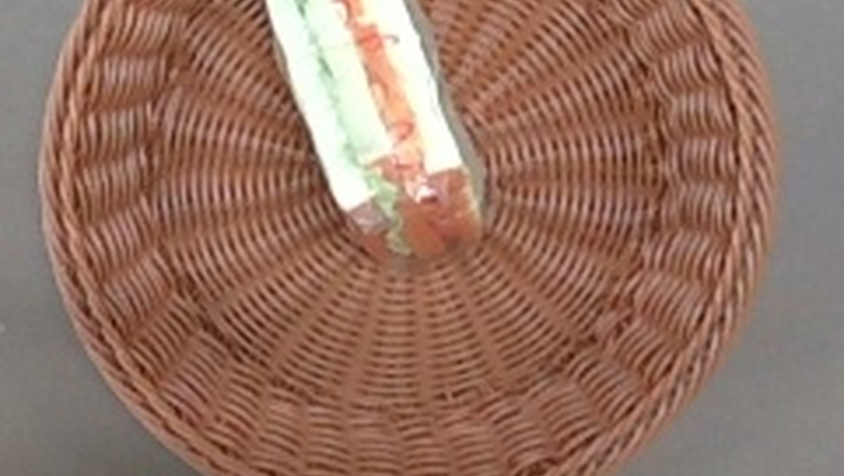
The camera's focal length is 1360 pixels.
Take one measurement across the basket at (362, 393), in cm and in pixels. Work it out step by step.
True span ≈ 29.2 cm
Edge pixels: (43, 166), (775, 166)
Span in pixels = 775 − 43 = 732 px
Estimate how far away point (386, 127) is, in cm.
47.5
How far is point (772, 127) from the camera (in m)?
0.537
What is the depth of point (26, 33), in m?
0.588
